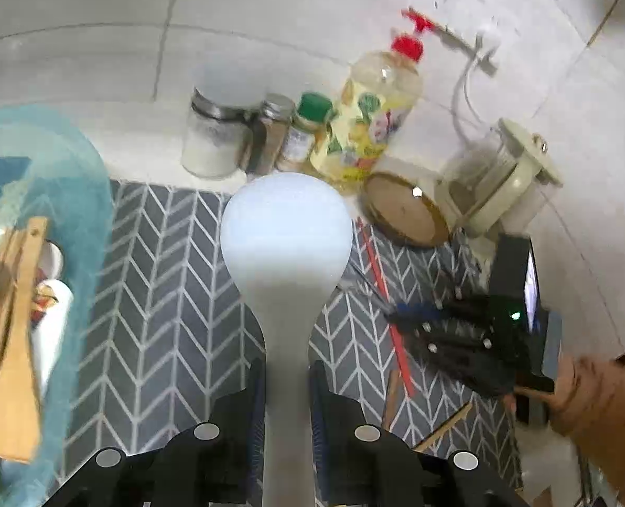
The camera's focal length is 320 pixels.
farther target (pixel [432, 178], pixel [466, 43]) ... Pixel [432, 178].
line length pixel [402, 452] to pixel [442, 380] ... 0.304 m.
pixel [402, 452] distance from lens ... 0.066 m.
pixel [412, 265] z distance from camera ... 0.420 m.
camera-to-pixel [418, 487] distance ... 0.054 m.
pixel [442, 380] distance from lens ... 0.326 m.
